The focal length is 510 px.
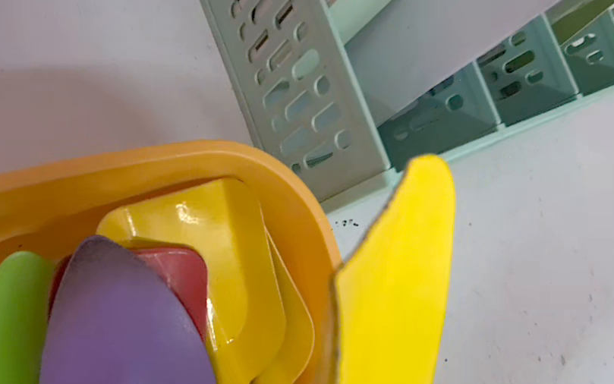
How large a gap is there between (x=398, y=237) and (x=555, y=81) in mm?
252

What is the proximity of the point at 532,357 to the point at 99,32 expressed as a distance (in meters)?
0.335

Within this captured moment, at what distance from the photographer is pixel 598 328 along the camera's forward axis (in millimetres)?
406

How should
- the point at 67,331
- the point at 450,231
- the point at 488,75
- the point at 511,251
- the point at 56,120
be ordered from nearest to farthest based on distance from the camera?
the point at 450,231, the point at 67,331, the point at 56,120, the point at 488,75, the point at 511,251

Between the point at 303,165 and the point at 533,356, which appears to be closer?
the point at 303,165

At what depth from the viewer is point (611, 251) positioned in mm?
441

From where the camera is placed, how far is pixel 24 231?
0.618ft

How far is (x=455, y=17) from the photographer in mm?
214

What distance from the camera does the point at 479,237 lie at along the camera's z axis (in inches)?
14.15

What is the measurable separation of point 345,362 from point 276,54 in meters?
0.178

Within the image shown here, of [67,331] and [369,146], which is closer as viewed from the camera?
[67,331]

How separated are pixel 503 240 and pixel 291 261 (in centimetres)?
20.9

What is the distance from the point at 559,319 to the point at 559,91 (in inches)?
6.69

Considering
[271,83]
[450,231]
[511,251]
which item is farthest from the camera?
[511,251]

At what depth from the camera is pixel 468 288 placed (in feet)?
1.122

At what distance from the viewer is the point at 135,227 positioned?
8.06 inches

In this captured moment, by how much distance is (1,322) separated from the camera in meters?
0.182

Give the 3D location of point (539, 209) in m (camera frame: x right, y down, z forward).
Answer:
(0.182, 0.013, 0.402)

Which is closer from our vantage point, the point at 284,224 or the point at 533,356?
the point at 284,224

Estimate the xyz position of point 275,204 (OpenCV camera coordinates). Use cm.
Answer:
(-1.4, 0.5, 21.7)

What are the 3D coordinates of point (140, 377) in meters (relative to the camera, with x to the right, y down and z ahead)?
(-0.059, 0.062, 0.179)

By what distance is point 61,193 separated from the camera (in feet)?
0.571

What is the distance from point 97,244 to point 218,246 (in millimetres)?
50
